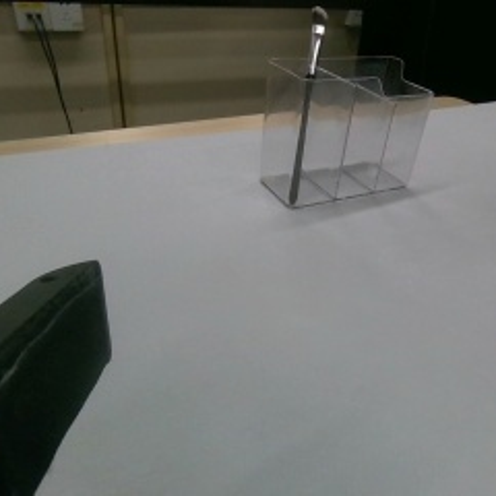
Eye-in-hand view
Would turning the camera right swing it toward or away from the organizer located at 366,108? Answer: Toward
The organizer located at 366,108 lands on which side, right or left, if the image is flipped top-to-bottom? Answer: Right
